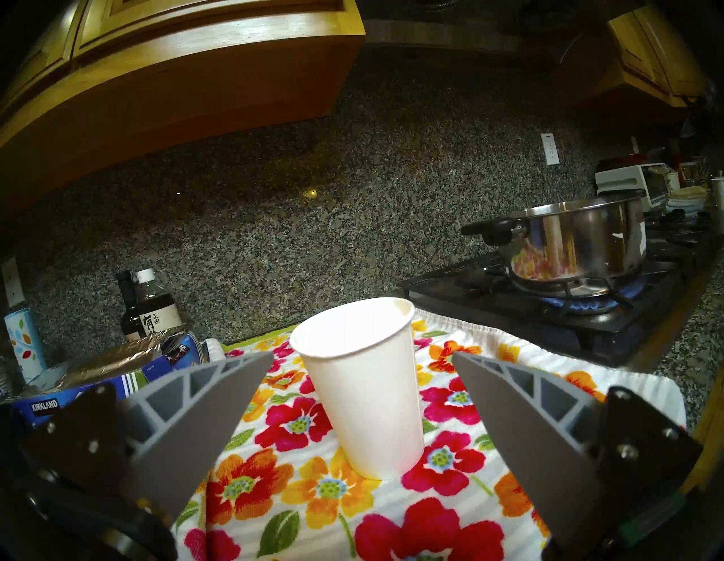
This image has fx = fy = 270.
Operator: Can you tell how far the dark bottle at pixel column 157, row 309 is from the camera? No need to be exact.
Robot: 18 inches
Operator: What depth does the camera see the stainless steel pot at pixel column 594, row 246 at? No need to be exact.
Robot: 11 inches
